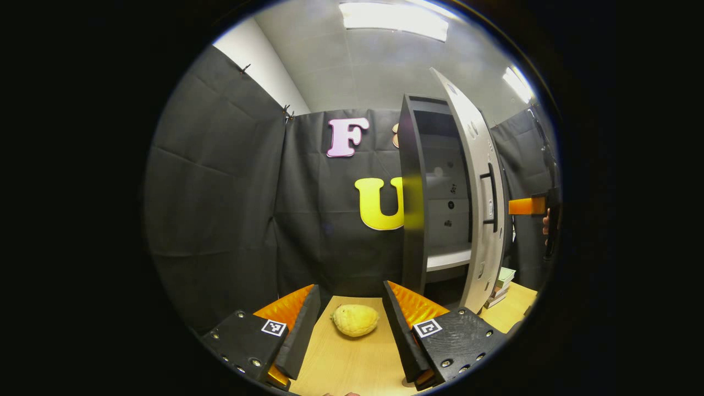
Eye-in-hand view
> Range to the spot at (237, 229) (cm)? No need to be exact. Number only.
76
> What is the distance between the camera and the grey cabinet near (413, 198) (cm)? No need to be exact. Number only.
60
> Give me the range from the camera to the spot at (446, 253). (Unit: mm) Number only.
582
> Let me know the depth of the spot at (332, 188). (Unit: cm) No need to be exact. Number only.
102
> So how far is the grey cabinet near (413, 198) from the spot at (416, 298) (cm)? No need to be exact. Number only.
53
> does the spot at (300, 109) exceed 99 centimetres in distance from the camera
yep
